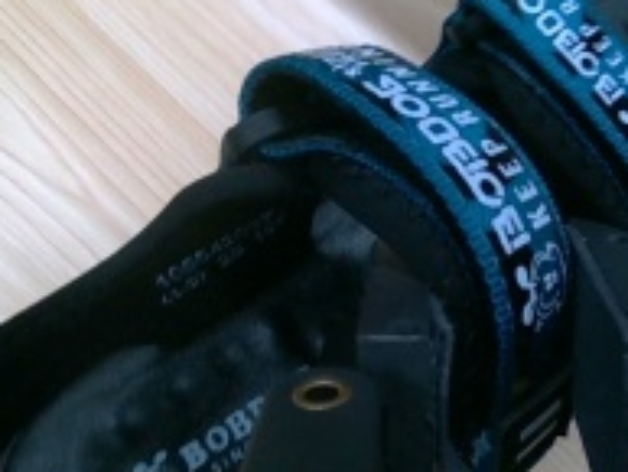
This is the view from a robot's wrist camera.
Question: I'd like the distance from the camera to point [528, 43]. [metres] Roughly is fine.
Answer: 0.10 metres

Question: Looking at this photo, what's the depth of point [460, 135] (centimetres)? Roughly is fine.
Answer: 9 centimetres

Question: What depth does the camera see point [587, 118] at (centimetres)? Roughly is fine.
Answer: 10 centimetres

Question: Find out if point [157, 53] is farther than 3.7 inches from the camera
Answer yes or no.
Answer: yes

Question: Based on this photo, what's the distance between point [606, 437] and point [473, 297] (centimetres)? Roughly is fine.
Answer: 2 centimetres

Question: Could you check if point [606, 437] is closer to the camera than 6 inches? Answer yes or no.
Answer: yes

